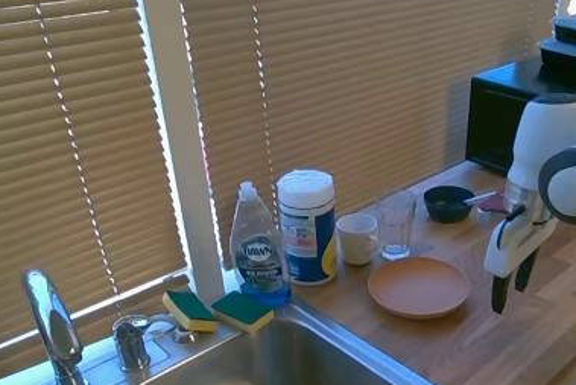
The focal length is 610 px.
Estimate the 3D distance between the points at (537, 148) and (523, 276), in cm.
27.0
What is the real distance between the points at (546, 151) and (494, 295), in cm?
25.4
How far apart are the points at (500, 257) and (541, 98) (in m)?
0.23
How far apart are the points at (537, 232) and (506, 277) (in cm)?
8.8
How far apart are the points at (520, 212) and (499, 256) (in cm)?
7.3
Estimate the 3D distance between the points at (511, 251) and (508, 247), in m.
0.01
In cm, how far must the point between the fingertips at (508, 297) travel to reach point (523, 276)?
4.8
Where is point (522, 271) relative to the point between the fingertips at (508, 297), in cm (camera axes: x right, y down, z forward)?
2.6, -4.3, 1.2
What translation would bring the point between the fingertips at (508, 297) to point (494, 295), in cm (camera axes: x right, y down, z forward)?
-3.4, -0.6, -4.7
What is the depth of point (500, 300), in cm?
98.2
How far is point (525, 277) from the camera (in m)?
1.04
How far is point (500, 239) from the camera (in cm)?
88.1
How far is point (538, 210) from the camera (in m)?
0.90
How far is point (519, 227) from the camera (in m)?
0.89
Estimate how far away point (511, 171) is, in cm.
91.2
